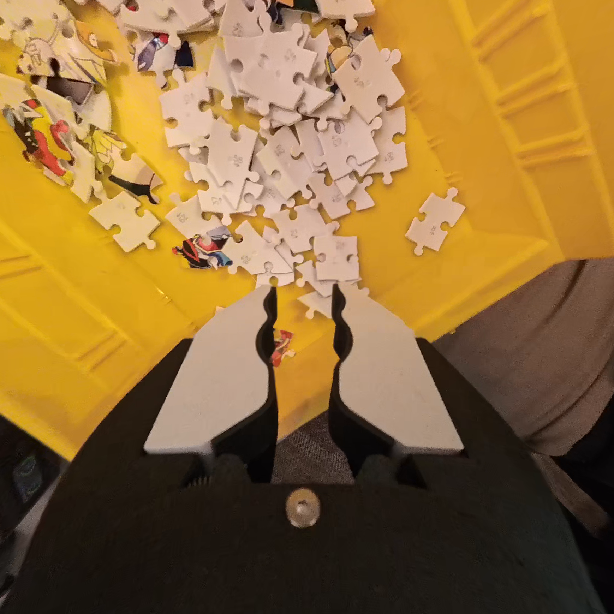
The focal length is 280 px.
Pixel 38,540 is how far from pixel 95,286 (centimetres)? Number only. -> 11.5
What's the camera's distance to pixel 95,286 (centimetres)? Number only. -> 13.5
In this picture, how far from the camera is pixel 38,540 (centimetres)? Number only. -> 4.8
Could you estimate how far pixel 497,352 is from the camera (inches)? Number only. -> 9.5
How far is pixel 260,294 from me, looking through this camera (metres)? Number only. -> 0.115
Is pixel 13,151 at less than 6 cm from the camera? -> no
